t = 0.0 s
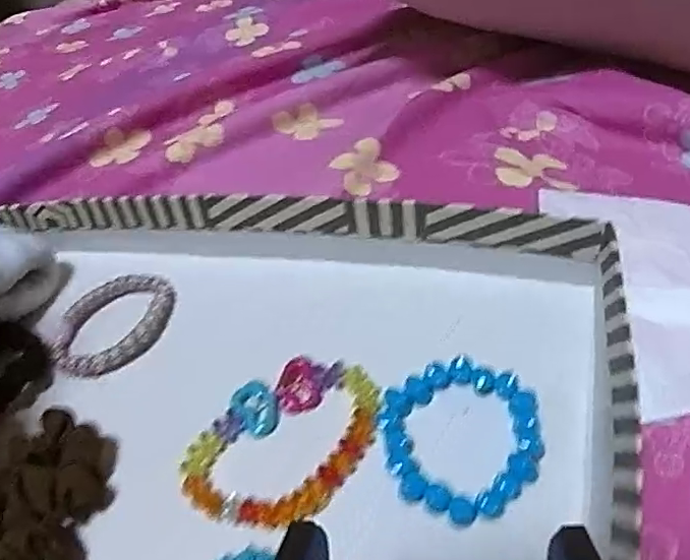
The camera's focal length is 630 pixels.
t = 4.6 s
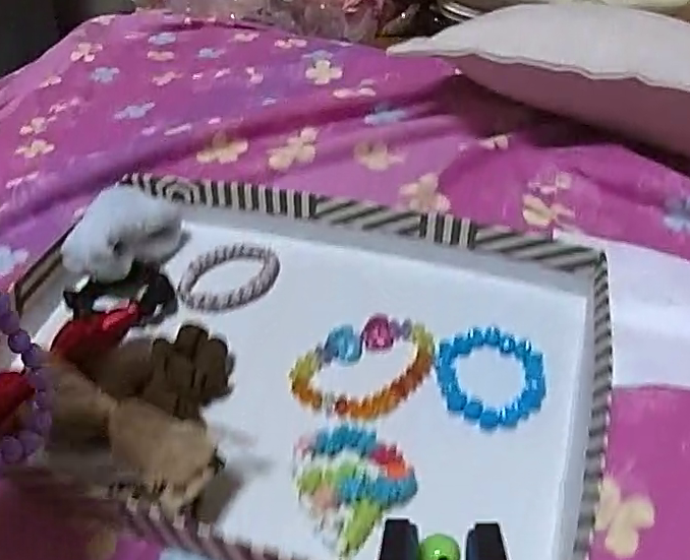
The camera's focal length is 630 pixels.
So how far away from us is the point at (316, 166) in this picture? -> roughly 49.1 cm
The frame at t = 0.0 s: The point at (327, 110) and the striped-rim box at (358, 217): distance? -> roughly 14.9 cm
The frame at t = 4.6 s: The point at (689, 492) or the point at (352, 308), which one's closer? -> the point at (689, 492)
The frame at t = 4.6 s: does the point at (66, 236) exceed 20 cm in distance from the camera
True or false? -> true
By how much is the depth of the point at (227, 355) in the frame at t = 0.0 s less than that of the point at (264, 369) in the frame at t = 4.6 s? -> 6.8 cm
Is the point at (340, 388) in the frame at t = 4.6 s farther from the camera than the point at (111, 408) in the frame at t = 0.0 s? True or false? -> true
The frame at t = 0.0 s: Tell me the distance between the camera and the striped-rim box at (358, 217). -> roughly 26.9 cm
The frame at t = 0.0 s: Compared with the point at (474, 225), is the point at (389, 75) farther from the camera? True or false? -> true
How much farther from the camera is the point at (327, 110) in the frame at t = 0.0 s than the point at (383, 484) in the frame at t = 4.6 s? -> 13.7 cm
